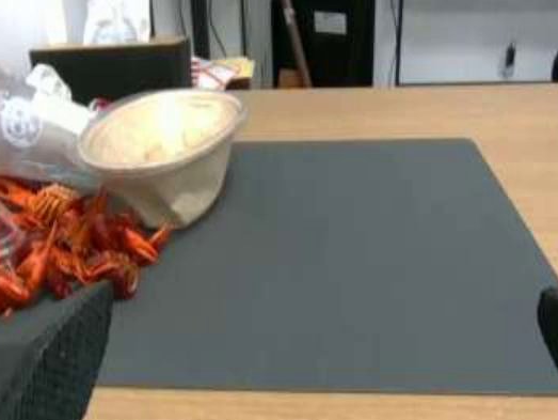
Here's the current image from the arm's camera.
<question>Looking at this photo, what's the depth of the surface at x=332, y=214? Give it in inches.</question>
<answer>Approximately 19.0 inches.</answer>
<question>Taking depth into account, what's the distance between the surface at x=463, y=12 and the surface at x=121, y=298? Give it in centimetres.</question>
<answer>They're about 278.1 centimetres apart.</answer>
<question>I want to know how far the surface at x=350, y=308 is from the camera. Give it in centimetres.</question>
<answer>Roughly 36.0 centimetres from the viewpoint.</answer>
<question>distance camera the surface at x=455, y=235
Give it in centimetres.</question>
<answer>I'd say 43.3 centimetres.</answer>
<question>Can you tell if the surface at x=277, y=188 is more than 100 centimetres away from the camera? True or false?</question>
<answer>false</answer>
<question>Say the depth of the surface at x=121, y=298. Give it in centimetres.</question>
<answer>It's 38.8 centimetres away.</answer>
